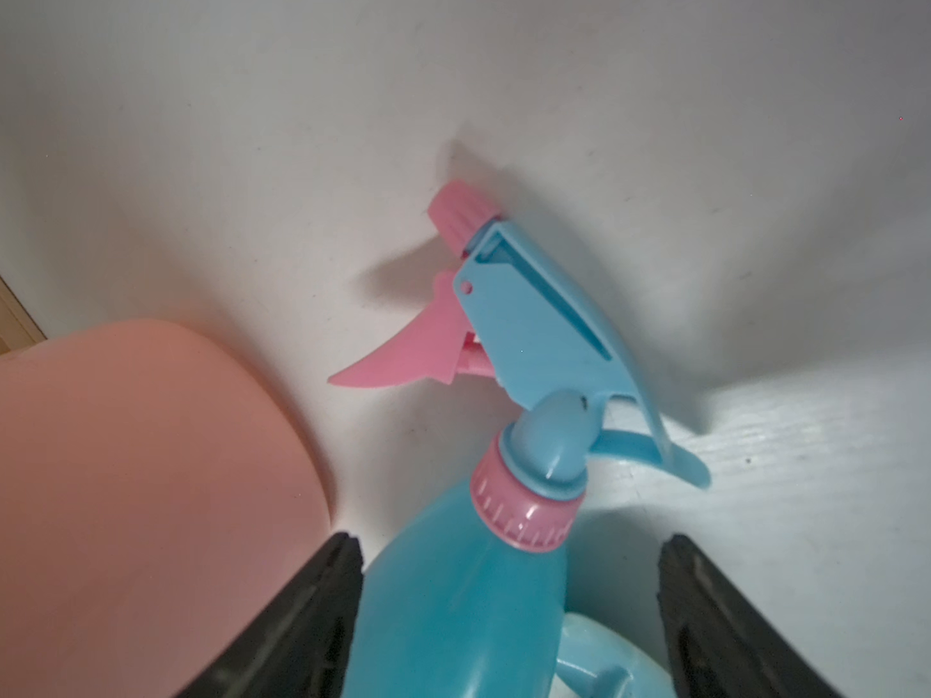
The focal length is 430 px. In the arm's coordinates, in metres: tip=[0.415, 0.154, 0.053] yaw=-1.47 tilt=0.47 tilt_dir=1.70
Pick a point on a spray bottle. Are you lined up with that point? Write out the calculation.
Spray bottle: pixel (460, 601)
Going straight down, the gripper lands at: (527, 510)
Gap right in the picture: about -0.011 m
Gap up in the picture: about -0.019 m
Picture right, in the arm's axes = (cos(yaw), sin(yaw)) = (cos(-1.47), sin(-1.47)) = (0.101, -0.995)
Picture up, in the arm's axes = (-sin(yaw), cos(yaw)) = (0.995, 0.101)
Move = gap right * picture right + gap up * picture up = -0.011 * (0.101, -0.995) + (-0.019) * (0.995, 0.101) = (-0.020, 0.009) m
Goal = tip + move = (0.415, 0.154) + (-0.020, 0.009) = (0.395, 0.163) m
Distance to move = sqrt((-0.020)^2 + 0.009^2) = 0.022 m
Lined up (within 0.02 m)? 0.022 >= 0.02, so no
